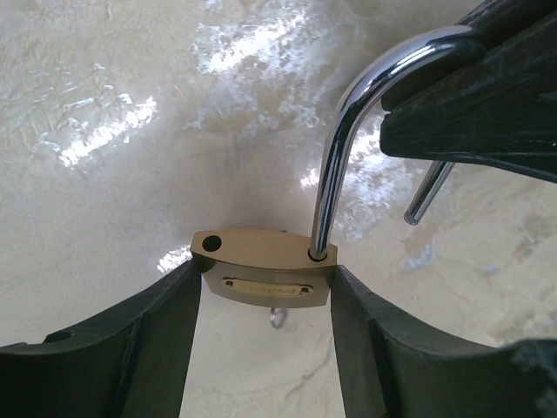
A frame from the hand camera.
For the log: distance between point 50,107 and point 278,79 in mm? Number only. 101
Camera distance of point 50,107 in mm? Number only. 147
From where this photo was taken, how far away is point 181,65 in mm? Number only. 148
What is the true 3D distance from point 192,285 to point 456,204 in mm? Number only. 147
